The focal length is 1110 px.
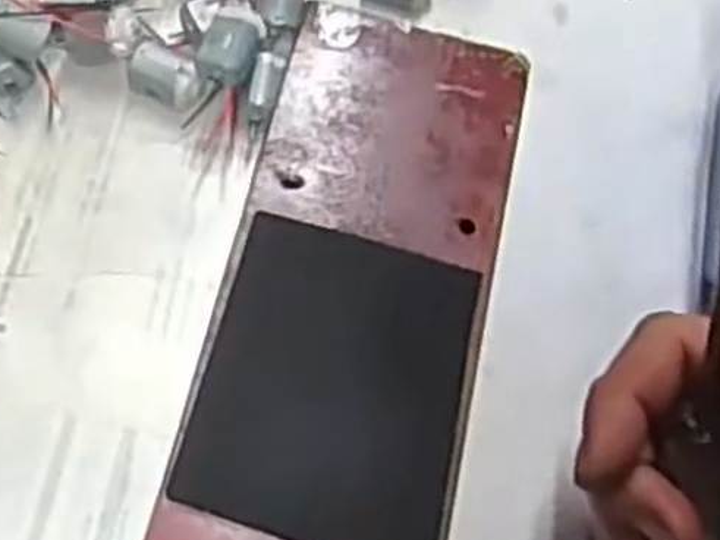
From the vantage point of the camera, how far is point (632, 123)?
437 mm

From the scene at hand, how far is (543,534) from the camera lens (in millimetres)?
366

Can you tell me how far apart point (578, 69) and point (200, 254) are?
0.556ft

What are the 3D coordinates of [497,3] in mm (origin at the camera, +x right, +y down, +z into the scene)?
(54, -108, 456)

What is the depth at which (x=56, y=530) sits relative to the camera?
1.127ft

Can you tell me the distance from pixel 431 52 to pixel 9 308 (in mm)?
176

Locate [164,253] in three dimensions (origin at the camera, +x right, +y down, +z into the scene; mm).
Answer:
(-70, -6, 387)

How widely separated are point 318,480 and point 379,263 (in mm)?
75

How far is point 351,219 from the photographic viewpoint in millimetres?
375

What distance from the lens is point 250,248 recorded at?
0.363 metres

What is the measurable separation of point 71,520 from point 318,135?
0.153 meters

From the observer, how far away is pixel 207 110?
406mm

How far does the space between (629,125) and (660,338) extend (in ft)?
0.460

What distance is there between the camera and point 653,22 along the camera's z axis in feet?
1.500

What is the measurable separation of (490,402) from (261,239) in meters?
0.090

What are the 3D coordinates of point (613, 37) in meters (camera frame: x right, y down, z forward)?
(0.097, -0.092, 0.451)

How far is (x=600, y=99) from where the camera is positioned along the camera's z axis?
444 mm

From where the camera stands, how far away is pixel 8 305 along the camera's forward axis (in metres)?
0.368
